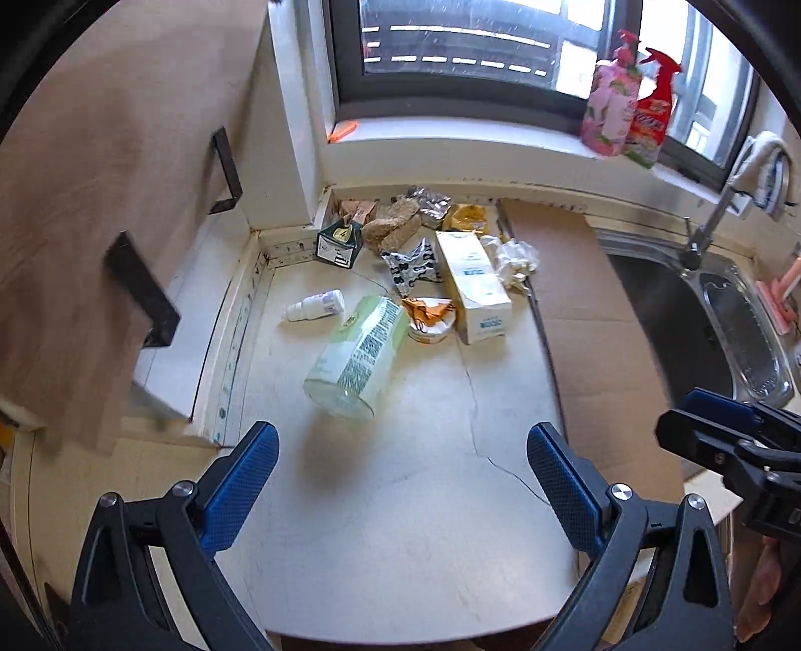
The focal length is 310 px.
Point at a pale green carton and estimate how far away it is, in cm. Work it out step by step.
Pixel: (358, 358)
Opposite edges: (327, 342), (391, 369)
Span in pixels = sqrt((391 - 327)**2 + (369 - 342)**2) = 69 px
Real span ~ 5.8 cm
Distance from the camera = focal length * real span / span in pixels = 310 * 5.8 / 69 = 26.1 cm
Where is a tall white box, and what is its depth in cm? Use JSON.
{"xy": [473, 286], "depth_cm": 30.3}
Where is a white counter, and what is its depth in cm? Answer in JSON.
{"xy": [401, 501], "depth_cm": 23.4}
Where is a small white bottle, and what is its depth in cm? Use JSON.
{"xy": [318, 306], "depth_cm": 31.6}
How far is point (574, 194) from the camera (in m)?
0.428
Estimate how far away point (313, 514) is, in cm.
22.7
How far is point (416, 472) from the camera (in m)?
0.248
